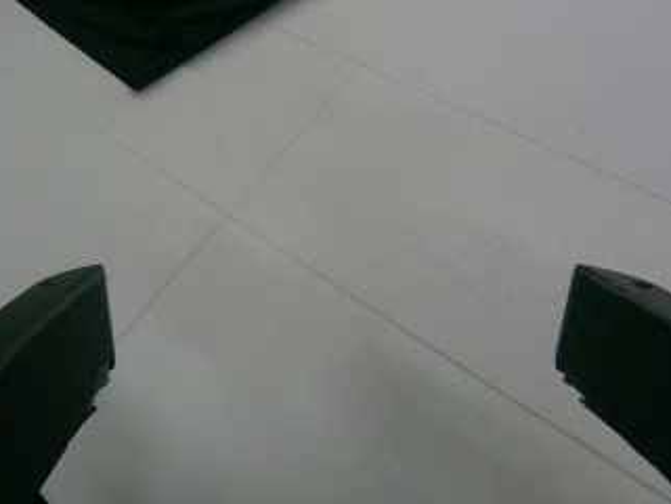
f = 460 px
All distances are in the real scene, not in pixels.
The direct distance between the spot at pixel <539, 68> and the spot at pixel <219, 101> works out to 138 mm.
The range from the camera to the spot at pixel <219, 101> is 195 mm.
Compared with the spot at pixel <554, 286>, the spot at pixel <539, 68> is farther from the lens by 42 mm.
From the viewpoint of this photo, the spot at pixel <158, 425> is 139 mm away.
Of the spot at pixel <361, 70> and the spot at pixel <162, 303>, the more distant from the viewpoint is the spot at pixel <361, 70>.
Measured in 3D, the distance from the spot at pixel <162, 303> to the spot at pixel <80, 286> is 83 mm.
